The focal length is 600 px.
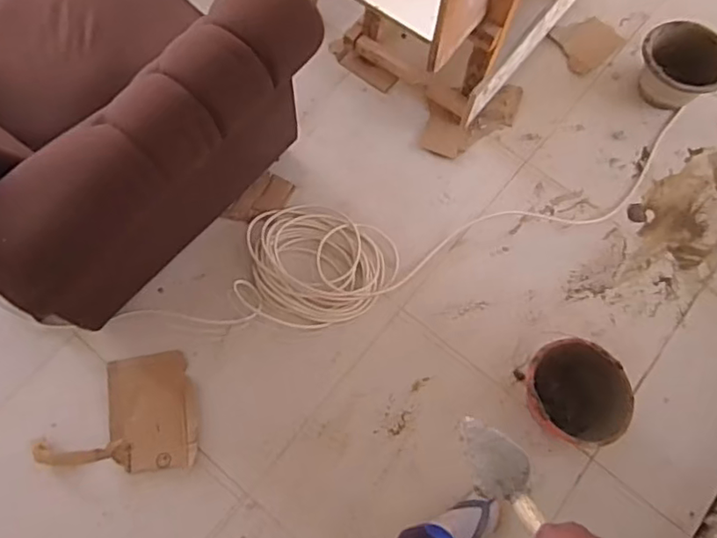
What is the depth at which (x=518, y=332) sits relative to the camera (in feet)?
5.360

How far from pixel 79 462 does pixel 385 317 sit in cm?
83.4

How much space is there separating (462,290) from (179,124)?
90.2 cm

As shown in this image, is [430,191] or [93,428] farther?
[430,191]

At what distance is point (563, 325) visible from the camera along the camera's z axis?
1.642 metres

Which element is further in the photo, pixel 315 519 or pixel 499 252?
pixel 499 252

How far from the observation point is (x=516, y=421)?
5.077 ft

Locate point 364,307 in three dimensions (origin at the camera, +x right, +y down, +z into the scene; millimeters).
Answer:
(15, 103, 1624)

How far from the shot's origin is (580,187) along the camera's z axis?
1.796 meters

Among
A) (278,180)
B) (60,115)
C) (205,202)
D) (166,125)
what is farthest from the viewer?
(278,180)

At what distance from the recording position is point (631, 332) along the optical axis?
164.9cm

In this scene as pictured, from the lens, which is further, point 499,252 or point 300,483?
point 499,252

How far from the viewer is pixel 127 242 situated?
1.346 m

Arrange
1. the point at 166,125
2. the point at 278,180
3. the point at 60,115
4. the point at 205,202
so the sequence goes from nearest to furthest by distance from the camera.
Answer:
the point at 166,125 < the point at 60,115 < the point at 205,202 < the point at 278,180

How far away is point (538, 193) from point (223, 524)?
124.0 cm

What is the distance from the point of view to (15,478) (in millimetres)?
1426

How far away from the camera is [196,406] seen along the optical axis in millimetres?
1506

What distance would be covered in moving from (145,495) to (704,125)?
1941 millimetres

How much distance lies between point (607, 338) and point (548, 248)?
29.6 centimetres

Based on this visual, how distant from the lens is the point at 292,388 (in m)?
1.544

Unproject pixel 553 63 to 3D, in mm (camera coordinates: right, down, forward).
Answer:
(633, -667, 1953)

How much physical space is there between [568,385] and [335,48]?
1.283 m

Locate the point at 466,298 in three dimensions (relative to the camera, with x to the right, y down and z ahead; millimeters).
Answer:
(299, 82, 1667)
